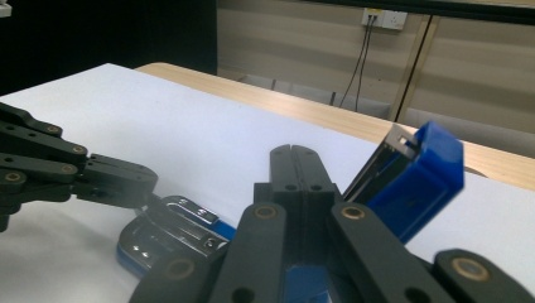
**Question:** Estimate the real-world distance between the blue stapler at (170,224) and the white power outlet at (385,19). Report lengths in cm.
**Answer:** 127.3 centimetres.

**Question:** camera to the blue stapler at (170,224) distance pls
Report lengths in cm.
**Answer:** 16.4 centimetres.

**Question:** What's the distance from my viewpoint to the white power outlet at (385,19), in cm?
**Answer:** 114.3 centimetres.

